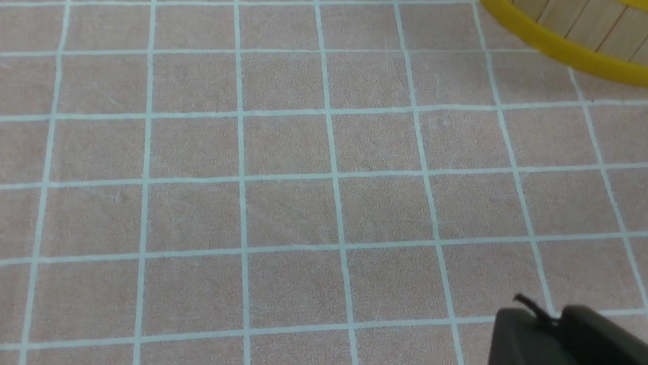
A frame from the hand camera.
Question: the point at (285, 341) vs the point at (400, 117), which is further away
Answer: point at (400, 117)

Question: Where along the depth axis is the point at (213, 121), counting from the camera? I need it in millimeters. Leave out the unit.
Answer: 337

Question: which is deeper the point at (180, 274) or the point at (396, 132)
Answer: point at (396, 132)

Question: Find the distance between the point at (396, 132) and the point at (400, 117). I need it in millimeters. Leave out the unit.
Answer: 10

Question: Quick one: depth of the point at (217, 214)? I need it in millimeters. Leave out the unit.
Answer: 311

